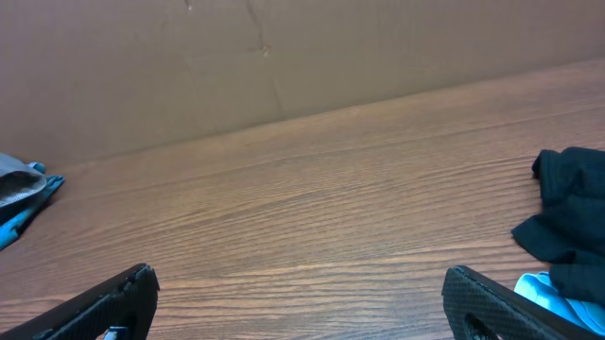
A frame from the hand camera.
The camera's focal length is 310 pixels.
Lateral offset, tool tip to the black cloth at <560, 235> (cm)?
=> right: 22
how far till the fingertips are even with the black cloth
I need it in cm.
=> 14
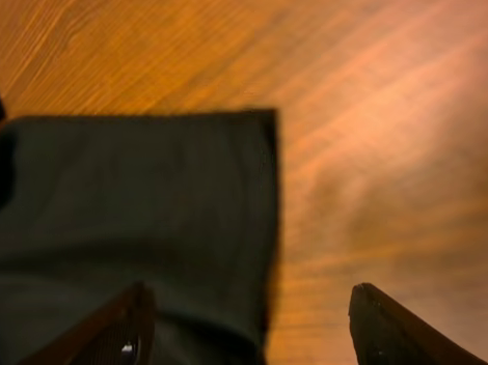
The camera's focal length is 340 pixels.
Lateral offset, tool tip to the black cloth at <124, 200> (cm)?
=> left: 9
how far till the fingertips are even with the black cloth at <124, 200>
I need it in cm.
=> 14
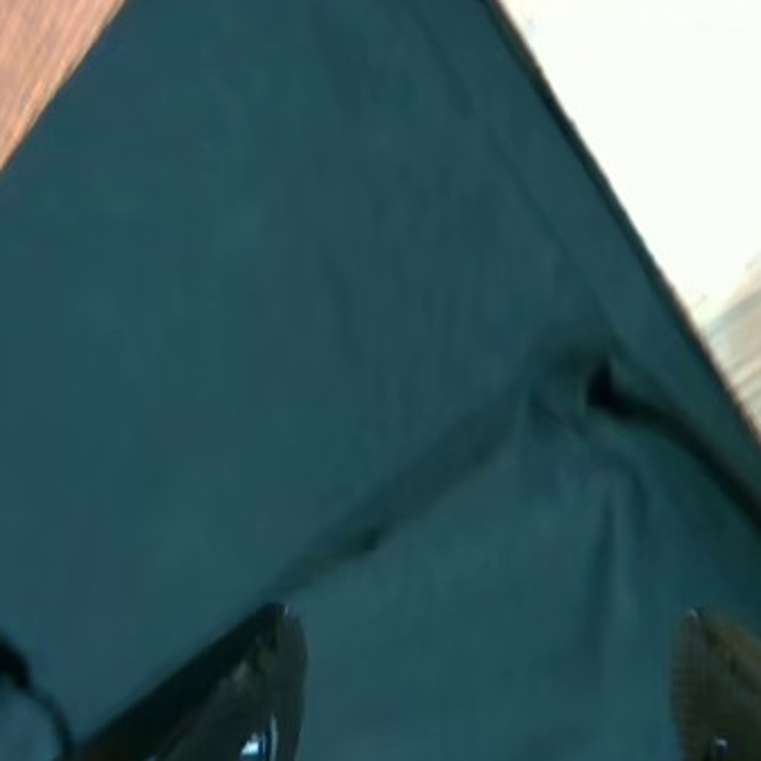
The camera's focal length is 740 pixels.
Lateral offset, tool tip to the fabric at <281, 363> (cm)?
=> left: 7
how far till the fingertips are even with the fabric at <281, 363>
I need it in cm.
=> 17
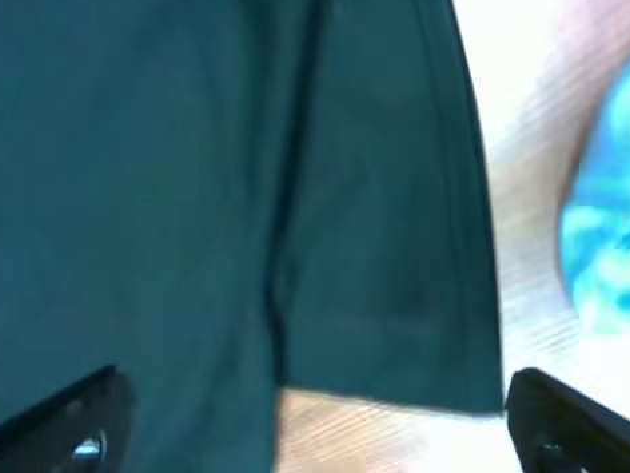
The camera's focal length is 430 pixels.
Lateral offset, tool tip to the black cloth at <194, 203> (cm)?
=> left: 9
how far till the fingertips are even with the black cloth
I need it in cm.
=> 21
